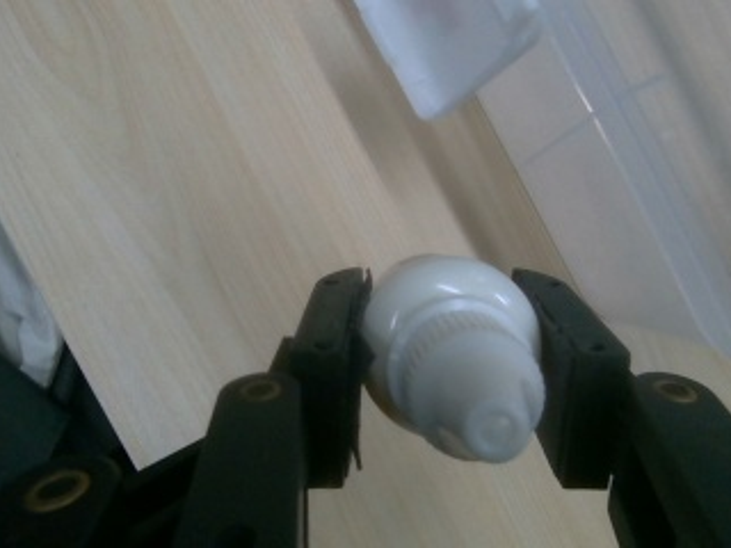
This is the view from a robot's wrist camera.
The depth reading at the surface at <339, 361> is 3 inches.
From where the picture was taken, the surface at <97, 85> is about 9 inches away.
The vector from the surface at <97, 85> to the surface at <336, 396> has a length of 8 inches.
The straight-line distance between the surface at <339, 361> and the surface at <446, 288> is 1 inch.
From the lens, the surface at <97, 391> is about 9 inches away.
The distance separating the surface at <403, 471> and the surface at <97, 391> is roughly 6 inches.
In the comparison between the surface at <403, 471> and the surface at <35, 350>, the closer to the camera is the surface at <403, 471>.
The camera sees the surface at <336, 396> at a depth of 3 inches.
